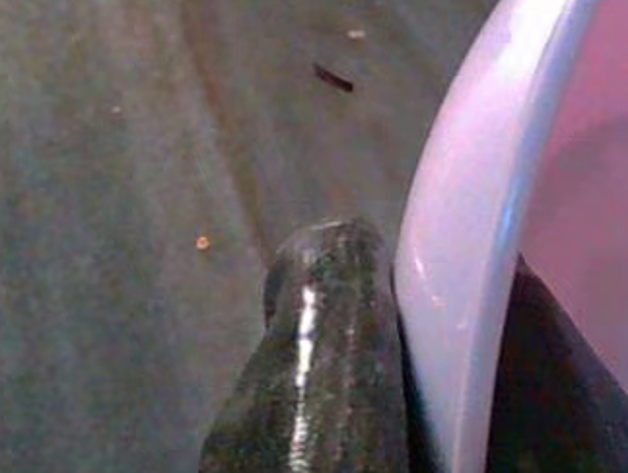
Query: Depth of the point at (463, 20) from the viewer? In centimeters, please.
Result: ~21.1 centimeters
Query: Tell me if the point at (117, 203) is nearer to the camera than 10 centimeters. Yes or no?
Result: no
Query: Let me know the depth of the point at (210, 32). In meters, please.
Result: ~0.190 meters
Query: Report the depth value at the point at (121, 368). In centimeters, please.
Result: ~13.3 centimeters
